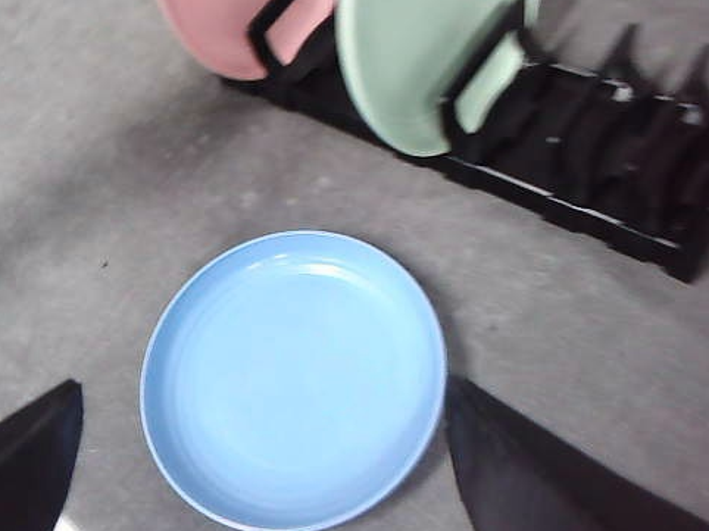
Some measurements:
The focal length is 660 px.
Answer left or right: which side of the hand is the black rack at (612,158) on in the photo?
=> Right.
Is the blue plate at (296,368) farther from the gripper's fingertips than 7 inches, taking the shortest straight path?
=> Yes.
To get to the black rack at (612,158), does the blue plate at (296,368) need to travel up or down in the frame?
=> Up.
